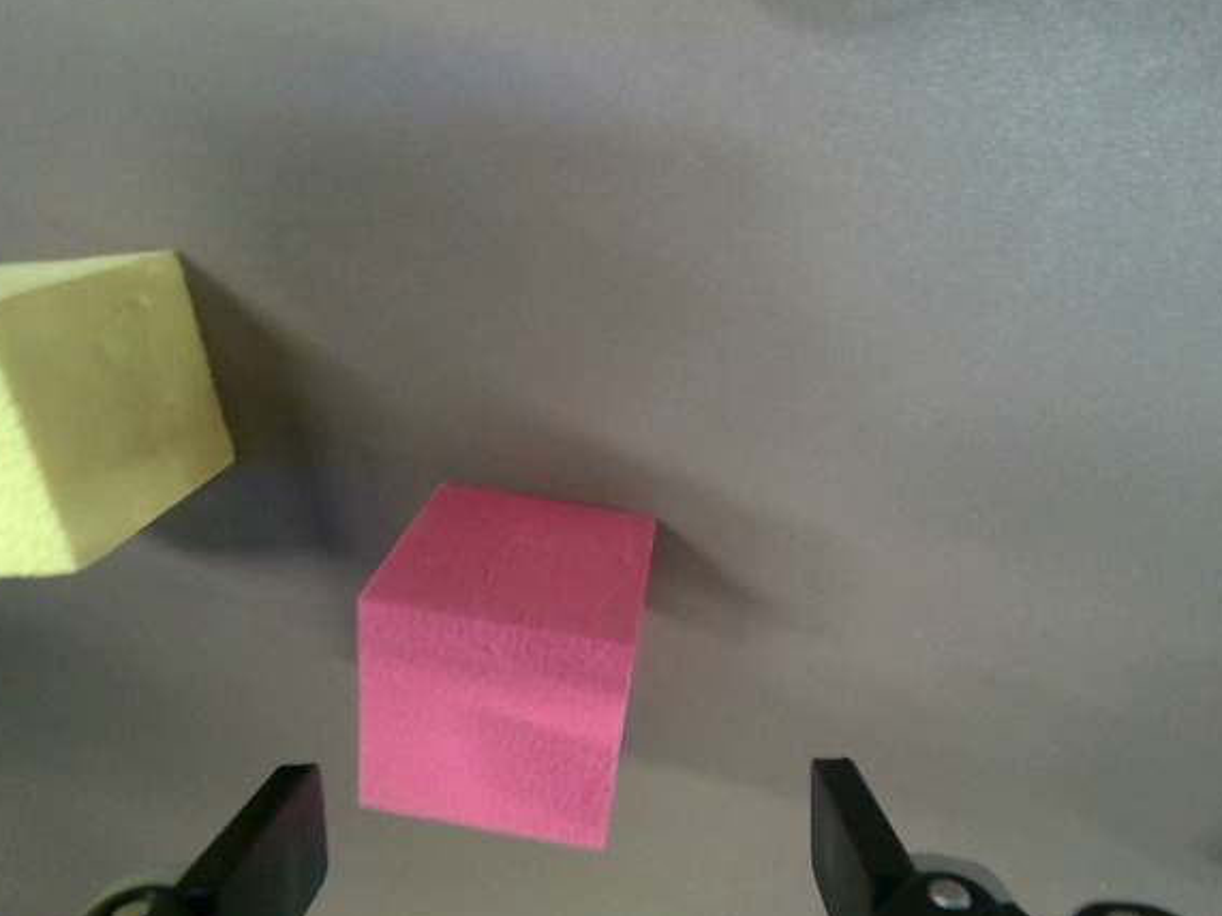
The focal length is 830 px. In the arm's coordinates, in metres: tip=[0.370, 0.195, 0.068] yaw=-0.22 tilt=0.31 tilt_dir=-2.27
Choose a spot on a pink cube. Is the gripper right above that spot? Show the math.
Pink cube: pixel (501, 611)
Spot straight below the gripper: (584, 716)
Error right in the picture ~ -0.018 m
Error up in the picture ~ 0.023 m
Picture right, in the arm's axes = (cos(yaw), sin(yaw)) = (cos(-0.22), sin(-0.22)) = (0.976, -0.218)
Picture up, in the arm's axes = (-sin(yaw), cos(yaw)) = (0.218, 0.976)
Move = error right * picture right + error up * picture up = -0.018 * (0.976, -0.218) + 0.023 * (0.218, 0.976) = (-0.013, 0.026) m
Goal = tip + move = (0.370, 0.195) + (-0.013, 0.026) = (0.357, 0.221) m
Length of the move = sqrt((-0.013)**2 + 0.026**2) = 0.029 m
Lined up (within 0.02 m)? 0.029 >= 0.02, so no
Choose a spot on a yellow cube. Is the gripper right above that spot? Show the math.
Yellow cube: pixel (78, 422)
Spot straight below the gripper: (584, 716)
Error right in the picture ~ -0.112 m
Error up in the picture ~ 0.061 m
Picture right, in the arm's axes = (cos(yaw), sin(yaw)) = (cos(-0.22), sin(-0.22)) = (0.976, -0.218)
Picture up, in the arm's axes = (-sin(yaw), cos(yaw)) = (0.218, 0.976)
Move = error right * picture right + error up * picture up = -0.112 * (0.976, -0.218) + 0.061 * (0.218, 0.976) = (-0.096, 0.084) m
Goal = tip + move = (0.370, 0.195) + (-0.096, 0.084) = (0.274, 0.279) m
Length of the move = sqrt((-0.096)**2 + 0.084**2) = 0.128 m
Lined up (within 0.02 m)? 0.128 >= 0.02, so no
